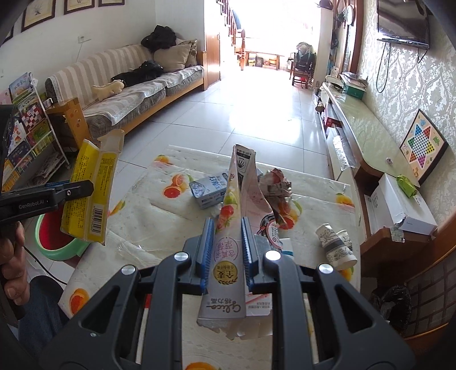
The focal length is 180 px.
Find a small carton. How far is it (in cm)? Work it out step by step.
Position in the image: (208, 190)
Edges: (207, 176), (216, 204)
Size in the image = sqrt((216 - 207)^2 + (204 - 176)^2) = 29 px
Physical size: about 5.9 cm
Distance = focal length * physical size / size in the image = 180 * 5.9 / 29 = 36.6 cm
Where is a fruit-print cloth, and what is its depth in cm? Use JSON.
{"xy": [149, 220], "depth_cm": 32.4}
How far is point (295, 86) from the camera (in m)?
2.706
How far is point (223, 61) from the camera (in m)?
2.613
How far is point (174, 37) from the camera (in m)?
1.672
